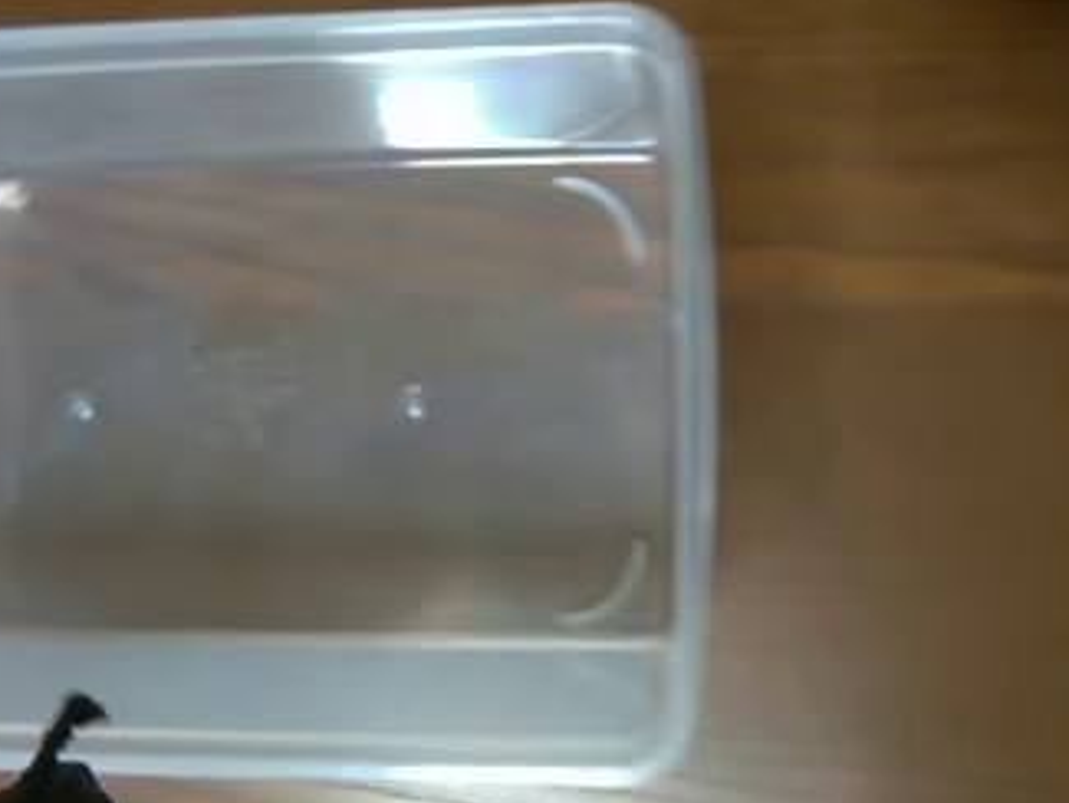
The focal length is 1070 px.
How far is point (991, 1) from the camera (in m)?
0.332
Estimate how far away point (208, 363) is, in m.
0.366
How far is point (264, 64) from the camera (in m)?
0.271
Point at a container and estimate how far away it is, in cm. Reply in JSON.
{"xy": [152, 337], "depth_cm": 36.8}
